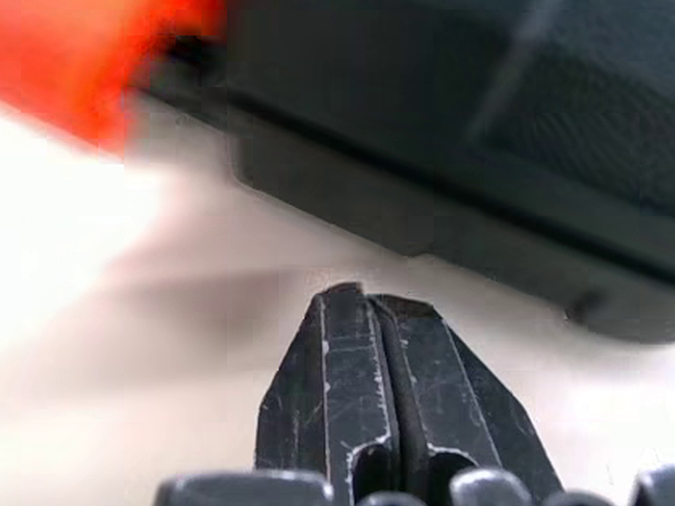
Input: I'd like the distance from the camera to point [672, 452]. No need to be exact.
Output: 11 centimeters.
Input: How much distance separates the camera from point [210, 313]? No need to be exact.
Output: 11 centimeters.
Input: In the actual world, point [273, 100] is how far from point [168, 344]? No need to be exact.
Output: 4 centimeters.
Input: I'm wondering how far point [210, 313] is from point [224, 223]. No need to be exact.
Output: 2 centimeters.
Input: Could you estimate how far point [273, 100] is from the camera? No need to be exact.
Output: 9 centimeters.
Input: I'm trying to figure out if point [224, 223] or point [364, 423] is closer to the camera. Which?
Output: Point [364, 423].
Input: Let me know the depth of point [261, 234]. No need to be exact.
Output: 12 centimeters.
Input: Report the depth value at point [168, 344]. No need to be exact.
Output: 11 centimeters.
